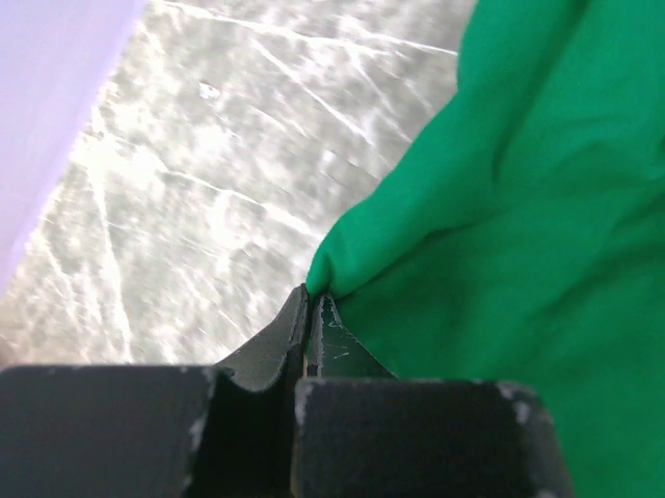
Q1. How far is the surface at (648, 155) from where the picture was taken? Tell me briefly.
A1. The z-distance from the camera to the surface at (648, 155) is 152 mm.

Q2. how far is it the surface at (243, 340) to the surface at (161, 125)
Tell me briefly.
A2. The surface at (243, 340) and the surface at (161, 125) are 151 mm apart.

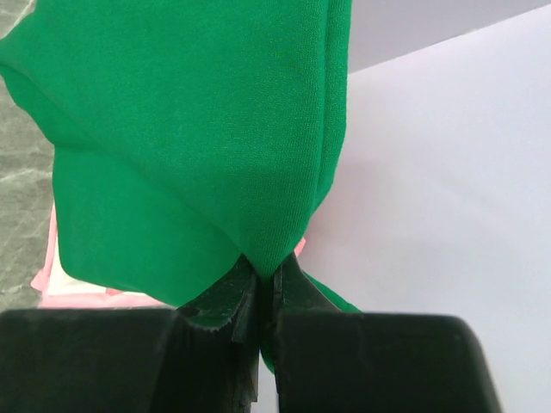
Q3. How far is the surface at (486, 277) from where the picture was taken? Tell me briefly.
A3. The z-distance from the camera to the surface at (486, 277) is 319 mm.

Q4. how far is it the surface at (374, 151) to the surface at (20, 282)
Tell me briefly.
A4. The surface at (374, 151) and the surface at (20, 282) are 438 mm apart.

